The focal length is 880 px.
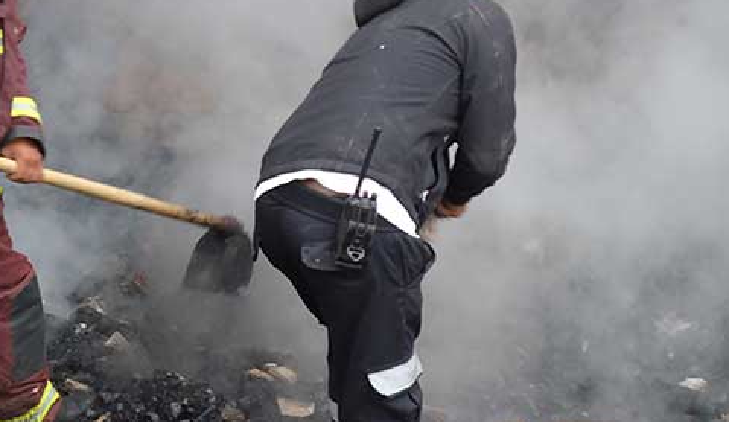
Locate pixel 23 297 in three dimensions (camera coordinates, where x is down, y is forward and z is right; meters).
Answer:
(0.32, 3.19, -1.26)

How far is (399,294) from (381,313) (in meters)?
0.08

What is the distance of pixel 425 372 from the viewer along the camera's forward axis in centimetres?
454

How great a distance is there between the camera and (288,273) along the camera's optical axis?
3.07m

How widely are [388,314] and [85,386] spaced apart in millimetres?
1694

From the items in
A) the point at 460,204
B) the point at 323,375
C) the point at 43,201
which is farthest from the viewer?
the point at 43,201

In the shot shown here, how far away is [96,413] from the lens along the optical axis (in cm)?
374

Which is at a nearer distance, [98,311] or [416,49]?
[416,49]

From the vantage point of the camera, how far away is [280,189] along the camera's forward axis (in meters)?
2.94

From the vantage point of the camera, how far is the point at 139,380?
3.99 metres

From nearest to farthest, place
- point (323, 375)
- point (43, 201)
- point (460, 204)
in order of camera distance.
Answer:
point (460, 204), point (323, 375), point (43, 201)

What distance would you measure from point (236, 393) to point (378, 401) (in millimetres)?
1288

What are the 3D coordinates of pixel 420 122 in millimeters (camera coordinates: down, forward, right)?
(-292, 2941, 185)

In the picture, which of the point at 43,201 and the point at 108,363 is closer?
the point at 108,363

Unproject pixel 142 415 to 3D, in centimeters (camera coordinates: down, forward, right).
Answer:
(88, 380, -96)

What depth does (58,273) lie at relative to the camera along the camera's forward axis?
4.80 metres

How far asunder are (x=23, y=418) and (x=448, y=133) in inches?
77.8

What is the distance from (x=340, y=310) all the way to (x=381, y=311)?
0.45 feet

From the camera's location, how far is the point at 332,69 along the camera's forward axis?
123 inches

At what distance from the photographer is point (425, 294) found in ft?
16.3

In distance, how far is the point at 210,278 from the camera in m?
3.70

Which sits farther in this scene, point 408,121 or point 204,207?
point 204,207

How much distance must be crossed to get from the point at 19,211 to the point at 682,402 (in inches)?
148
